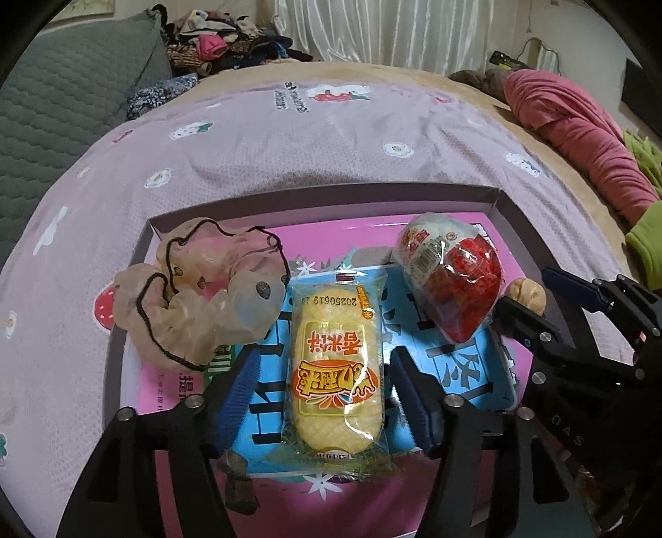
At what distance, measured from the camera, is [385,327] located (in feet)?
0.472

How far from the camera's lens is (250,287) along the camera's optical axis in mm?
121

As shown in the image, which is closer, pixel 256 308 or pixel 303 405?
pixel 303 405

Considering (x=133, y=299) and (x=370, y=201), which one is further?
(x=370, y=201)

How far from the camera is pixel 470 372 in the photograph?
0.128 metres

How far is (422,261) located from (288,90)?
1.704 feet

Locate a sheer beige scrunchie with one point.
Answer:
(198, 289)

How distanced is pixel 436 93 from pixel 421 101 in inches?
7.46

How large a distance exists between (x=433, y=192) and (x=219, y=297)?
0.176 metres

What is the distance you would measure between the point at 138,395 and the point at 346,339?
129 mm

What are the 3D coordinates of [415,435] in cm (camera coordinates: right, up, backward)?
(3.1, -5.3, -7.4)

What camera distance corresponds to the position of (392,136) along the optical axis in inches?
10.76

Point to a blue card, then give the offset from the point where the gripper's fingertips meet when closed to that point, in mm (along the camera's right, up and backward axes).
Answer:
[475,372], offset (89, -18, 3)

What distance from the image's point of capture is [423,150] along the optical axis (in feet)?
0.834

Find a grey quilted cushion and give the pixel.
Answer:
(62, 103)

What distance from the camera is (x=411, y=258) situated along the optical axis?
13.2cm

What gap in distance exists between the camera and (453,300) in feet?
0.385

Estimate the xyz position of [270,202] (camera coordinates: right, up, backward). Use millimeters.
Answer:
(-40, 58, -174)

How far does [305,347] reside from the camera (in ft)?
0.358

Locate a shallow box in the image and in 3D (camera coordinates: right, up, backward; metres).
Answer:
(331,194), at (0.003, 0.065, -0.179)

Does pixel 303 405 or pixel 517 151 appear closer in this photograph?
pixel 303 405

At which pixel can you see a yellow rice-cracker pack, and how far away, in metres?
[335,372], 0.102 metres
